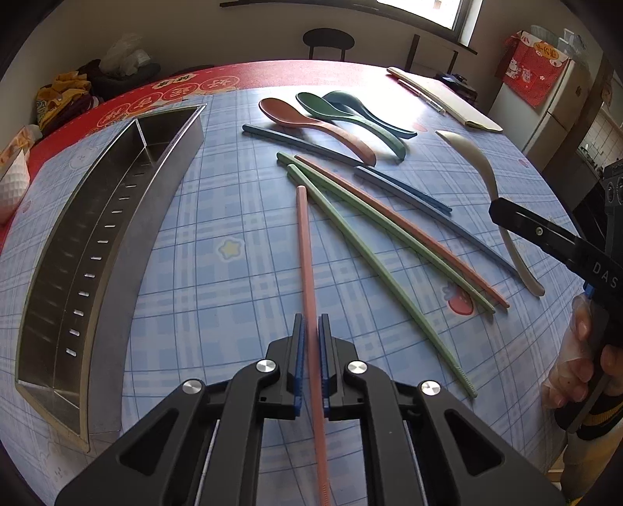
Measured point to point, the surface at [397, 281] and the red cloth at [175, 93] are 44 cm apart.
Along the camera's viewing axis, the red cloth at [175, 93] is 29 cm out.
Along the camera's viewing axis, the pink chopstick at [307, 265] is 15 cm out.
